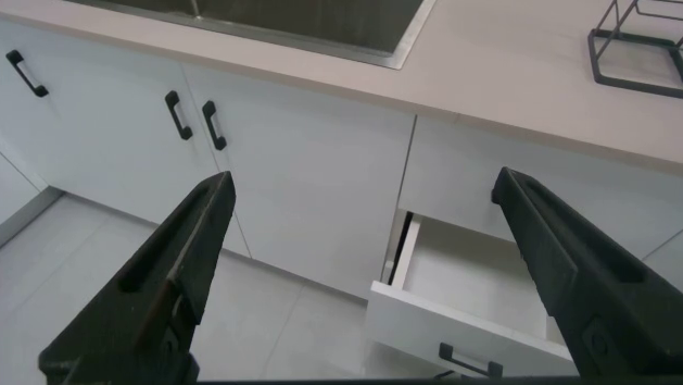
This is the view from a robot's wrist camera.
How far back from the lens is pixel (602, 157)?
42.4 cm
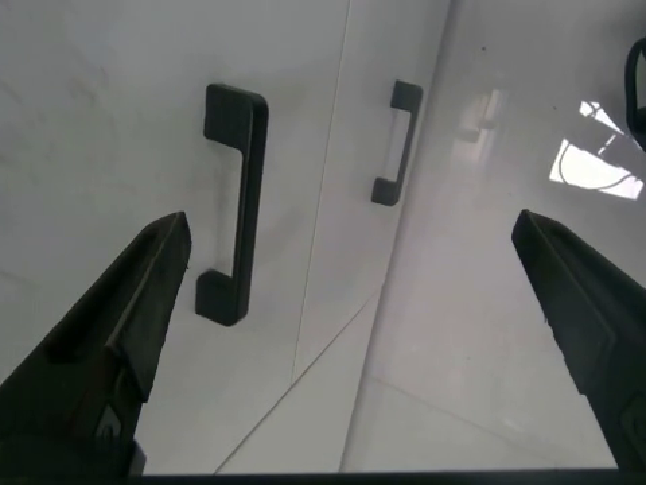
How far back from the lens is pixel (104, 120)?
12.5 cm
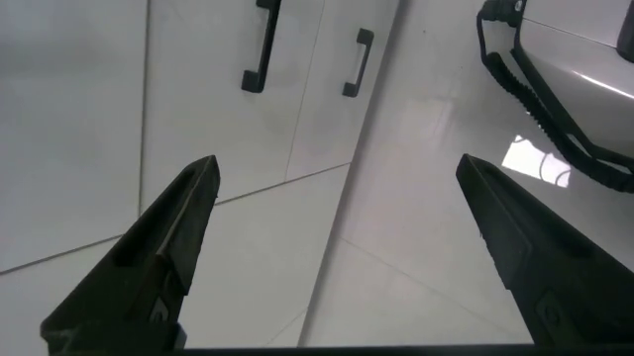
How far back from the lens is pixel (503, 307)?
59.2 cm
